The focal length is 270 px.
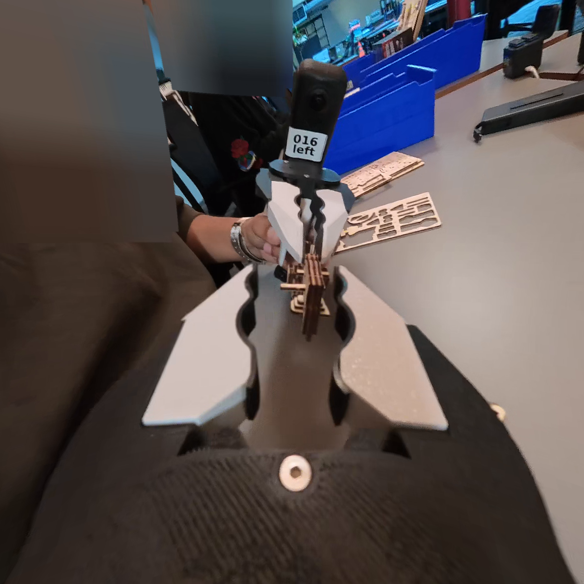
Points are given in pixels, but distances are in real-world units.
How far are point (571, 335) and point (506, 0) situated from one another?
12.565 ft

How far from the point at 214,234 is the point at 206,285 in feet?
0.27

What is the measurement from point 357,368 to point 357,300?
0.112 ft

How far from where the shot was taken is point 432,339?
0.21 metres

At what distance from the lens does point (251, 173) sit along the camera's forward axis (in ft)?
3.58

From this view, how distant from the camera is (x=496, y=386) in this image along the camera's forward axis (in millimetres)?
171

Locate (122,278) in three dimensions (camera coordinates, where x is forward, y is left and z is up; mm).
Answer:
(264, 166, 14)

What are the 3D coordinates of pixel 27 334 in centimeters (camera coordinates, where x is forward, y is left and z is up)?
(19.0, 18.5, -2.9)

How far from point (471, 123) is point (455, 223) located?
317mm

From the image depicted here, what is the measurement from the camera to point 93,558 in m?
0.04

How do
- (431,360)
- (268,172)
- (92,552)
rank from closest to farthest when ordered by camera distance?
(92,552) < (431,360) < (268,172)

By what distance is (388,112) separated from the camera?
47.7 centimetres

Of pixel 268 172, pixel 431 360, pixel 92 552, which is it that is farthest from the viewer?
pixel 268 172

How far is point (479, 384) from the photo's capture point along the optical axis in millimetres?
176

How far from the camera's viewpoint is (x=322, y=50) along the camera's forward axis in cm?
474.8

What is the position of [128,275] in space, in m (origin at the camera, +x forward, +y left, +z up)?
(0.273, 0.165, 0.017)

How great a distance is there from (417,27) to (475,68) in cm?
38.8

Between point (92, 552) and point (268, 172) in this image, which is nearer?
point (92, 552)

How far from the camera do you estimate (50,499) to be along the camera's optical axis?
2.01 inches

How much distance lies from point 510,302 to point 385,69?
758 mm

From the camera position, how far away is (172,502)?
0.153 ft
